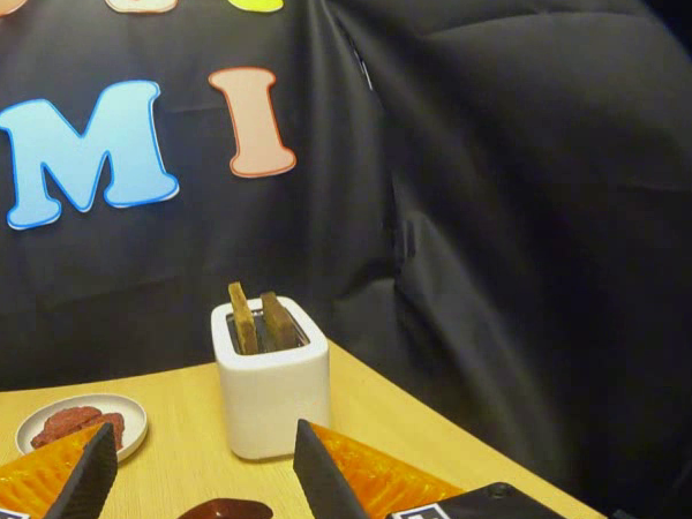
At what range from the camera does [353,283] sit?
0.952m

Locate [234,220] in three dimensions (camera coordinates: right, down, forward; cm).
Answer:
(-23.9, -9.7, 77.4)

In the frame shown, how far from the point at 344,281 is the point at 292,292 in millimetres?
144

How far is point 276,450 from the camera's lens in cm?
36.7

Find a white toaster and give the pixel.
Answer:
(271, 388)

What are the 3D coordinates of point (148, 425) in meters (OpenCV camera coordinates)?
(-0.261, 0.273, 0.421)

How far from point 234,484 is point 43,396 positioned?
0.427 meters

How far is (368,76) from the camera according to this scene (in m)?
0.892

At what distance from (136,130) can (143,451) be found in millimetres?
684

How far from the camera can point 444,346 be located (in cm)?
82.9

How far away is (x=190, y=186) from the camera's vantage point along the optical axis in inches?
28.12

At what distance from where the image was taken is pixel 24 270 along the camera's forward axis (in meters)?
0.514

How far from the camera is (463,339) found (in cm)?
80.9

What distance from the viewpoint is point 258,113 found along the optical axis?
79.6 cm

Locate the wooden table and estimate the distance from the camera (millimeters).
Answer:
[202,451], 381 millimeters

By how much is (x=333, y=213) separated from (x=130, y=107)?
55.0 cm

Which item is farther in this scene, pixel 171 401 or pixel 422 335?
pixel 422 335

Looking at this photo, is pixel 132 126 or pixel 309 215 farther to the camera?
pixel 309 215

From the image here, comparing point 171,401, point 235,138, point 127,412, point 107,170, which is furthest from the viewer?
point 235,138
